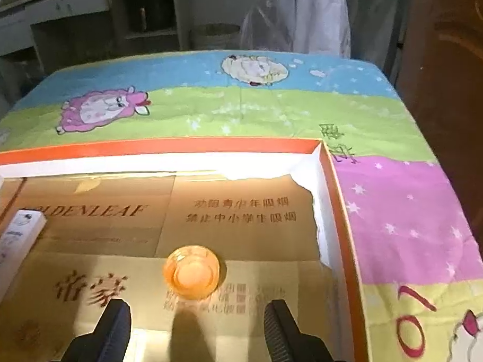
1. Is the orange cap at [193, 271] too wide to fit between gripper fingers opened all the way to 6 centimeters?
no
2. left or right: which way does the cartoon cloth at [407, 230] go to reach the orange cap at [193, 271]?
left
